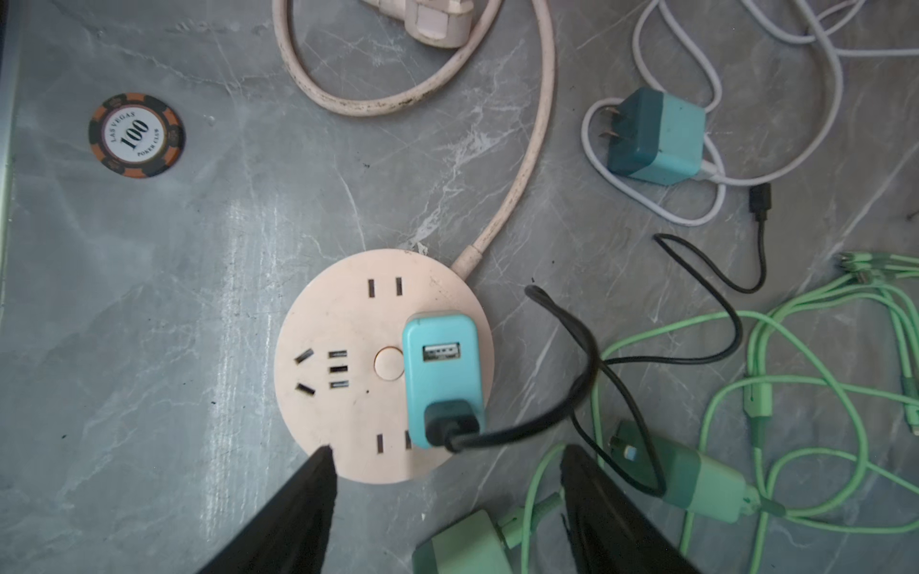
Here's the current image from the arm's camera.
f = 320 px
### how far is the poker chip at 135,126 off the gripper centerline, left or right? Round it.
16 cm left.

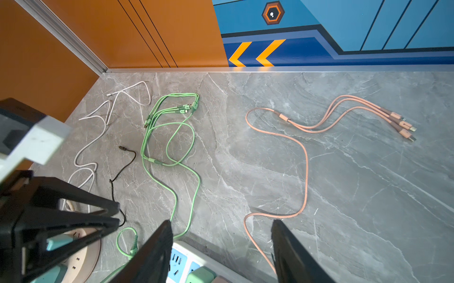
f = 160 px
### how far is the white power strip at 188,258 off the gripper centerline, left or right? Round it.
5 cm left.

